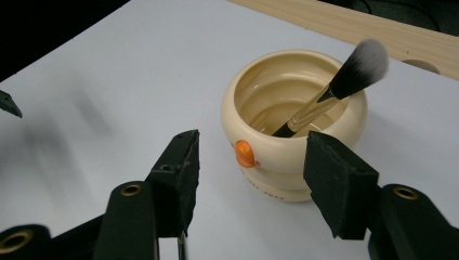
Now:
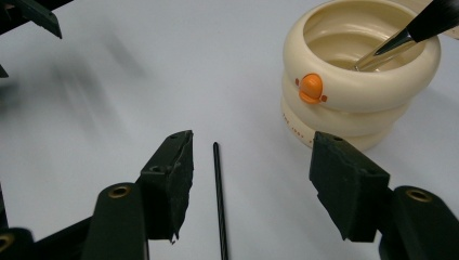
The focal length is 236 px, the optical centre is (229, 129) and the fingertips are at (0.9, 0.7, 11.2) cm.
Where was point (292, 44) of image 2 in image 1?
[225, 110]
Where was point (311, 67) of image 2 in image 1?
[239, 134]
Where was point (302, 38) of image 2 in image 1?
[232, 103]
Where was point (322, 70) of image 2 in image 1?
[249, 137]
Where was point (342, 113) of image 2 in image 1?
[278, 173]
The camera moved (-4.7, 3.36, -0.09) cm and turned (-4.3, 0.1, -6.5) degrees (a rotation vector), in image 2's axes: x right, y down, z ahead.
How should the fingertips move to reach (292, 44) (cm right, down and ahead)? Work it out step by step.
Same point in image 1: (225, 110)
Lens distortion: small
Without the rotation = (225, 110) rotated by (4.3, -0.1, 6.5) degrees = (228, 92)
Parallax in x = 228 - 292 = -64 px
Pixels from centre = 228 - 229 = -1 px
Depth = (focal length · move right - pixels from centre · move ahead) / parallax = (236 · (-4.7) - (-1) · (-0.09)) / (-64) = (-1109.2 - 0.09) / (-64) = -1109.29 / (-64) = 17.3 cm
Right of the camera = (x - centre x) · depth / focal length = (292 - 229) · 17.3 / 236 = 4.6 cm
Down from the camera = (y - centre y) · depth / focal length = (44 - 129) · 17.3 / 236 = -6.2 cm
From the fingertips = (right, down, depth) - fingertips = (4.6, -6.2, 17.3) - (0.9, 0.7, 11.2) = (3.7, -6.9, 6.1) cm
Would the fingertips close on that exact spot? no
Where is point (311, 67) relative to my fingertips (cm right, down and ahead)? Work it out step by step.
Same point in image 1: (239, 134)
Lens distortion: small
Without the rotation = (239, 134) rotated by (4.3, -0.1, 6.5) degrees = (239, 117)
Parallax in x = 239 - 311 = -72 px
Pixels from centre = 239 - 229 = 10 px
Depth = (focal length · move right - pixels from centre · move ahead) / parallax = (236 · (-4.7) - 10 · (-0.09)) / (-72) = (-1109.2 - (-0.9)) / (-72) = -1108.3 / (-72) = 15.4 cm
Right of the camera = (x - centre x) · depth / focal length = (311 - 229) · 15.4 / 236 = 5.4 cm
Down from the camera = (y - centre y) · depth / focal length = (67 - 129) · 15.4 / 236 = -4.0 cm
From the fingertips = (right, down, depth) - fingertips = (5.4, -4.0, 15.4) - (0.9, 0.7, 11.2) = (4.5, -4.7, 4.2) cm
Would the fingertips close on that exact spot? no
